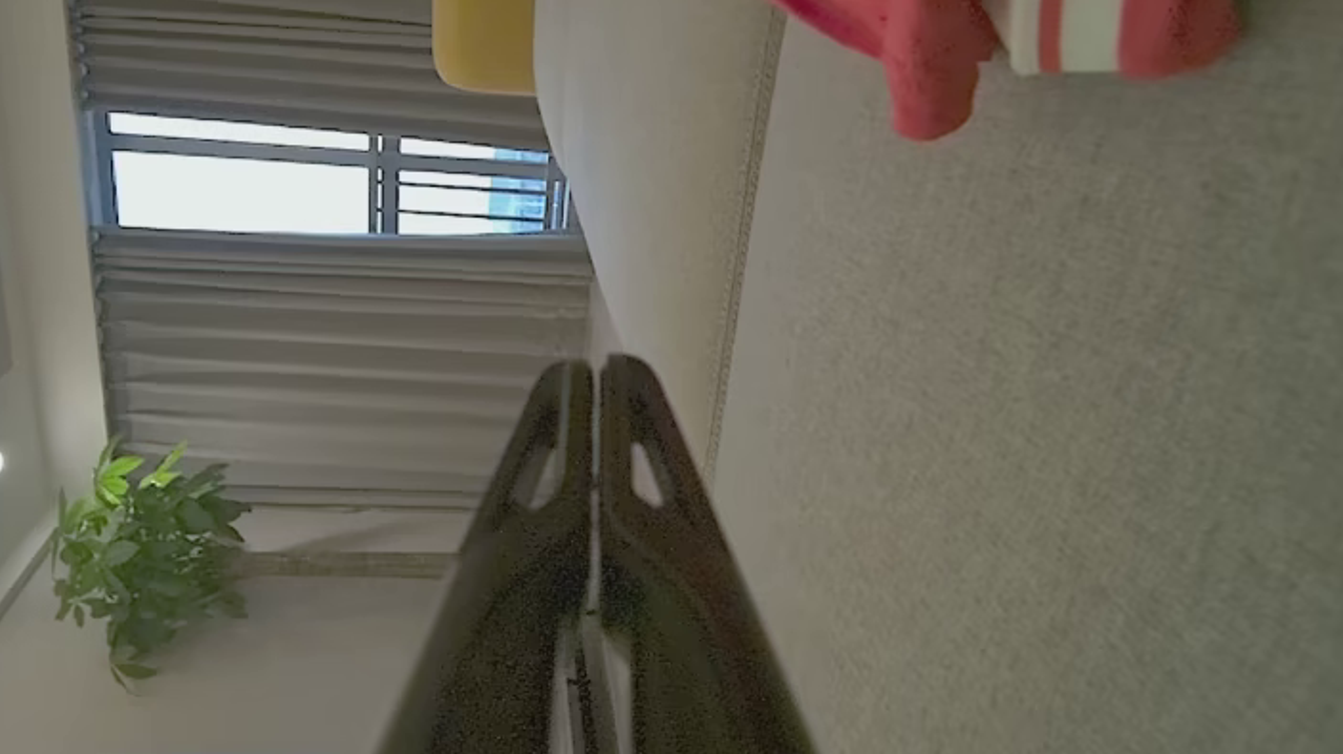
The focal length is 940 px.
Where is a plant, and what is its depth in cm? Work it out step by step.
Location: (148, 544)
Edges: (93, 473), (195, 621)
Size in the image = √((195 - 93)² + (621 - 473)²) = 180 px
True size ≈ 67.7 cm
Distance from the camera = focal length × true size / size in the image = 940 × 67.7 / 180 = 353.5 cm
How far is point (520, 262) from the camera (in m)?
4.00
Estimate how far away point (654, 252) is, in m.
0.70
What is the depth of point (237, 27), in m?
3.58
